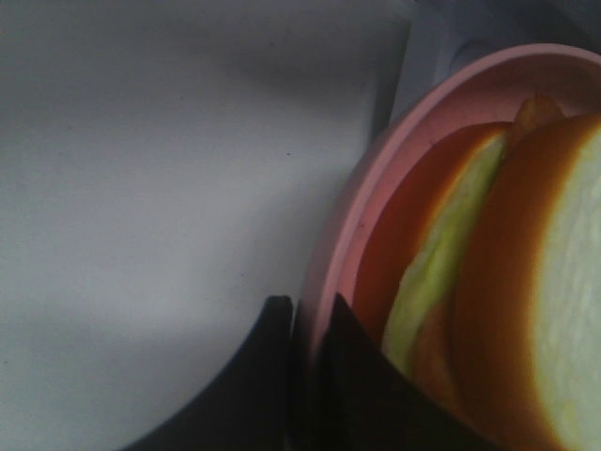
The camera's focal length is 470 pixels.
**Find the distance between the grey cavity floor at (142, 188) and the camera. Use a full sentence.**
The camera is separated from the grey cavity floor at (142, 188) by 20.5 cm.

**What's the distance to the surface at (98, 378) from the camera position? Use a full sentence.**
Seen from the camera, the surface at (98, 378) lies at a depth of 19.5 cm.

**Camera-to-surface at (197, 273) range? Use a full sentence.**
In this image, the depth of the surface at (197, 273) is roughly 21.6 cm.

**Compared to the surface at (4, 101), how much farther from the lens is the surface at (239, 299)? Use a full sentence.**
From the camera, the surface at (239, 299) is more distant than the surface at (4, 101) by 4.6 cm.

**The surface at (221, 425) from the grey cavity floor at (142, 188), distance? Use a full sentence.**
Measured in 3D, the distance from the surface at (221, 425) to the grey cavity floor at (142, 188) is 15.6 cm.

**What's the depth to the surface at (20, 196)? Use a full sentence.**
The distance from the camera to the surface at (20, 196) is 18.3 cm.

**How far do you reckon the surface at (4, 101) is from the surface at (239, 299)? Use a full sentence.**
The Euclidean distance from the surface at (4, 101) to the surface at (239, 299) measures 12.7 cm.

**Find out if the surface at (221, 425) is farther than 4.6 cm from the camera
Yes or no?**
yes

